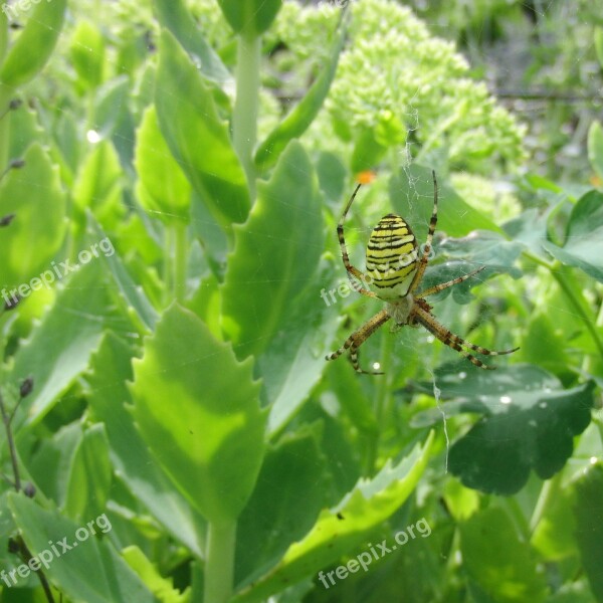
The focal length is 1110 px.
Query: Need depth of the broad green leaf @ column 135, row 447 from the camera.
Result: 6.2 inches
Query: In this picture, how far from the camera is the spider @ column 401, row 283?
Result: 7.2 inches
